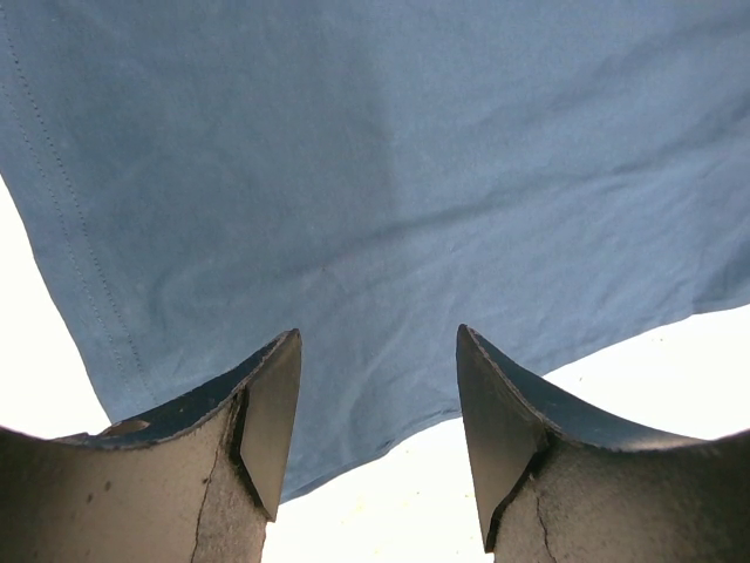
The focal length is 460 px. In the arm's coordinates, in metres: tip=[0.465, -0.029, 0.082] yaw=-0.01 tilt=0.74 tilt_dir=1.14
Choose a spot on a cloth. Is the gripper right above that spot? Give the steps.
Cloth: pixel (368, 175)
Spot straight below the gripper: (327, 295)
Offset right in the image ≈ 0.019 m
Offset up in the image ≈ 0.053 m
Image right, in the arm's axes = (cos(yaw), sin(yaw)) = (cos(-0.01), sin(-0.01)) = (1.000, -0.010)
Image up, in the arm's axes = (-sin(yaw), cos(yaw)) = (0.010, 1.000)
Move = offset right × image right + offset up × image up = 0.019 × (1.000, -0.010) + 0.053 × (0.010, 1.000) = (0.020, 0.053) m
Goal = tip + move = (0.465, -0.029) + (0.020, 0.053) = (0.485, 0.024) m
Distance to move = √(0.020² + 0.053²) = 0.057 m
Lined up (within 0.02 m)? 0.057 ≥ 0.02, so no
